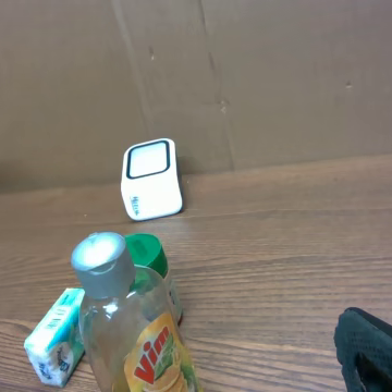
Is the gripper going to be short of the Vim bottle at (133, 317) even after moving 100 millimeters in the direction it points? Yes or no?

No

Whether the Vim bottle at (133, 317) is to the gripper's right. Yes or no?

No

